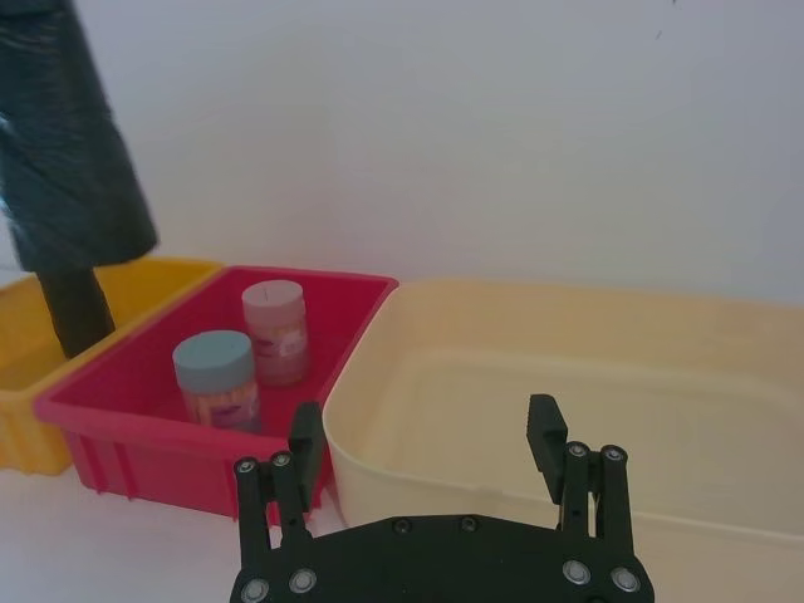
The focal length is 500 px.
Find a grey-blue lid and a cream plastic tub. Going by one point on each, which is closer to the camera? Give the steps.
Grey-blue lid: pixel (214, 363), depth ~ 31.5 cm
Cream plastic tub: pixel (691, 382), depth ~ 42.5 cm
Compare the depths: 31.5 < 42.5
Answer: grey-blue lid
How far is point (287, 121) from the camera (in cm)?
51.4
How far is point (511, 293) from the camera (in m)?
0.448
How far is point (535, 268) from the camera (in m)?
0.508
